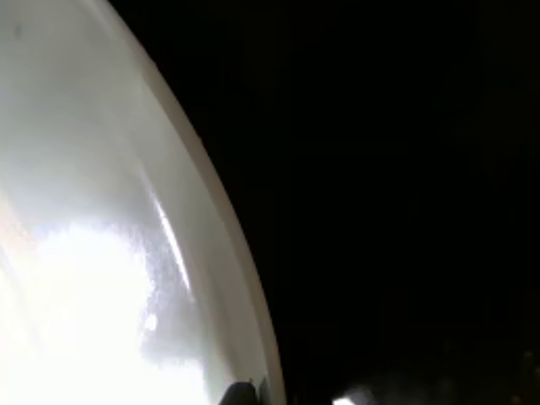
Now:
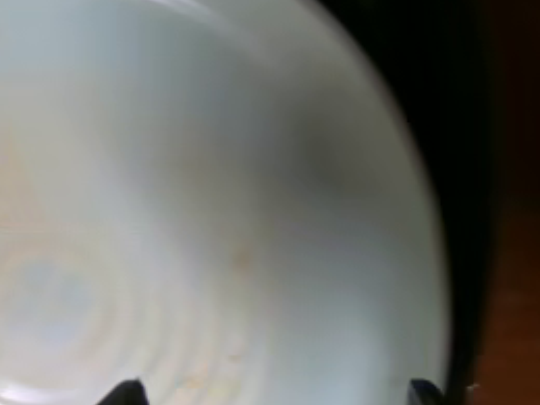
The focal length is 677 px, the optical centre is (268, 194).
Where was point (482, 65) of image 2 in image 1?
out of view
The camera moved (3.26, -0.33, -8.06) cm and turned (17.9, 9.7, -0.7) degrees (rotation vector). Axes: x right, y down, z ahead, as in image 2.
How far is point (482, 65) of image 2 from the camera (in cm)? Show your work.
Match in image 1: out of view, so can't triangulate
Estimated depth ≈ 17.4 cm
